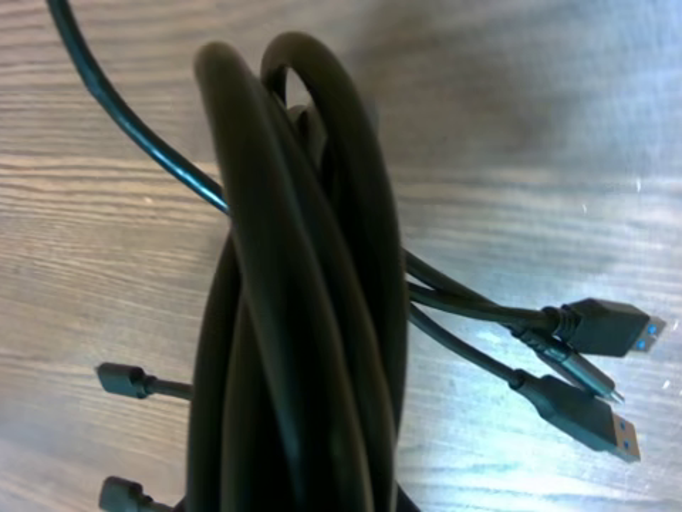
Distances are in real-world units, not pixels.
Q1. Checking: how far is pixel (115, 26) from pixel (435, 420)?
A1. Best guess: 26.3 centimetres.

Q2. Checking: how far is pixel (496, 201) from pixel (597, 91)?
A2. Best guess: 5.3 centimetres.

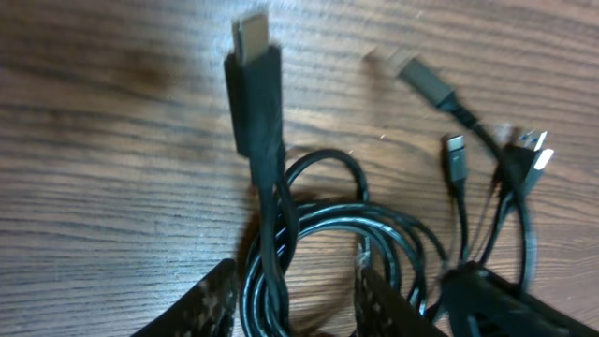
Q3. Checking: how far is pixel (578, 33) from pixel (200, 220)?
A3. Best guess: 25.2 centimetres.

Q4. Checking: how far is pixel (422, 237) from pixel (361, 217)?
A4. Best guess: 6.5 centimetres.

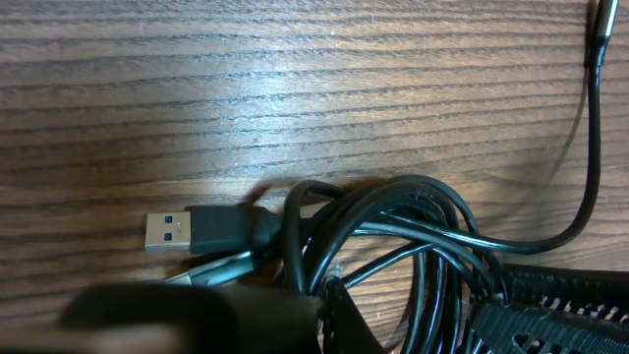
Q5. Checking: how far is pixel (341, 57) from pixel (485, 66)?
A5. Best guess: 7.7 centimetres.

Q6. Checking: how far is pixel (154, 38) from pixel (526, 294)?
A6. Best guess: 17.2 centimetres.

